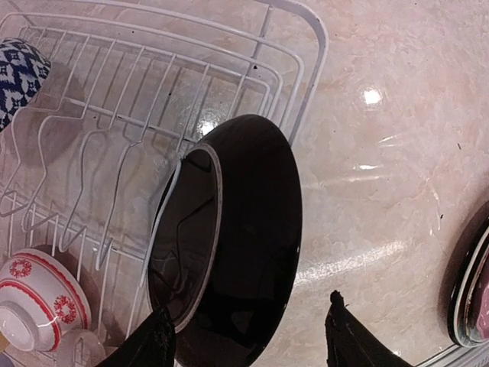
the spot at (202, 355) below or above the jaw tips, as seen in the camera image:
Below
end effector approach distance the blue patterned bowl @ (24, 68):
9 cm
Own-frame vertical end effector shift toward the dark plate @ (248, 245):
Up
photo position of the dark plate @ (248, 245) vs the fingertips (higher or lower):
Higher
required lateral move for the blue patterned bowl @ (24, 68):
Left
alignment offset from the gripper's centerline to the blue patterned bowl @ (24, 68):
Left: 15 cm, then up: 10 cm
